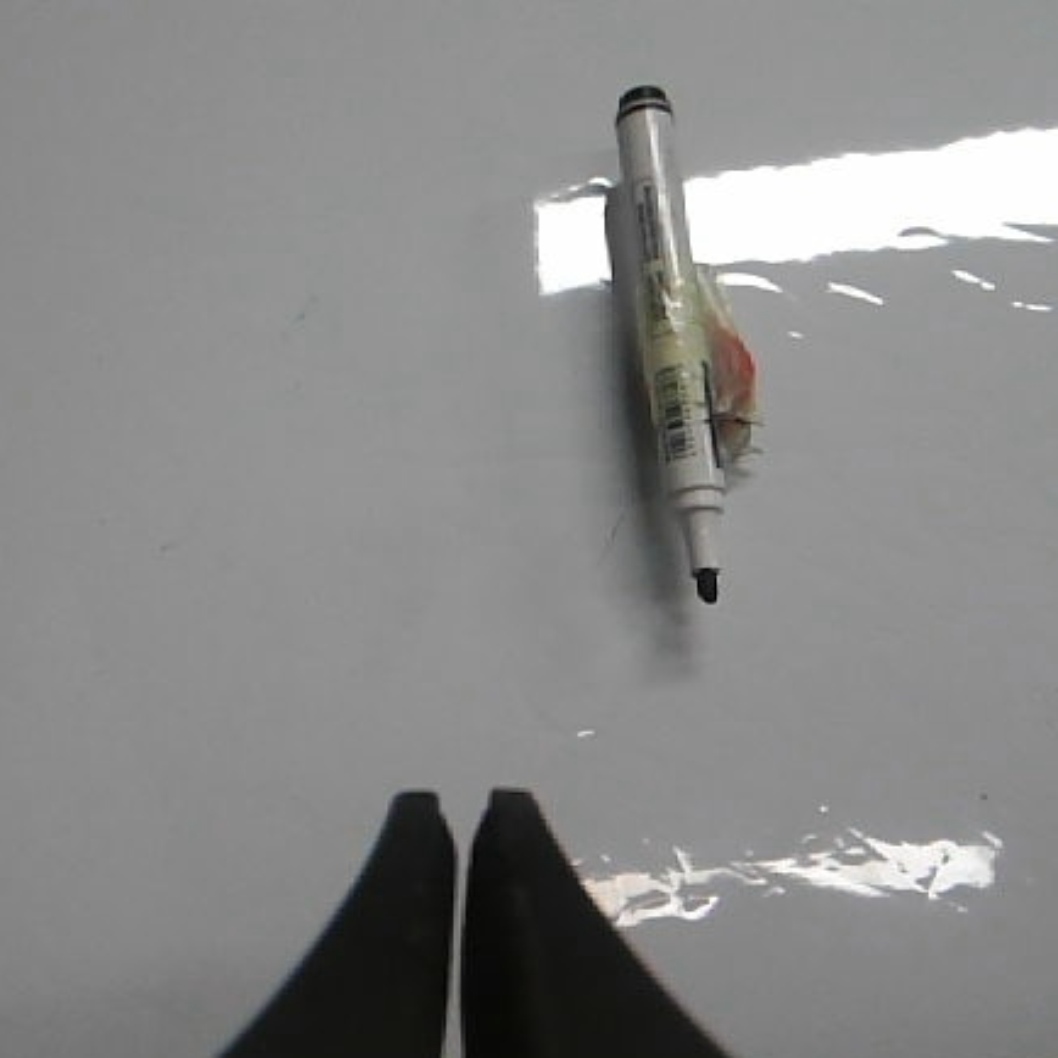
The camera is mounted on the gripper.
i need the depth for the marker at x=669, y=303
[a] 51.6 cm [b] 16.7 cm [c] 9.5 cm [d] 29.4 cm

d

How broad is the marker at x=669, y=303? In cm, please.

1.6 cm

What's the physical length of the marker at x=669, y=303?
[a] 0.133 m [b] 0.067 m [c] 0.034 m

a

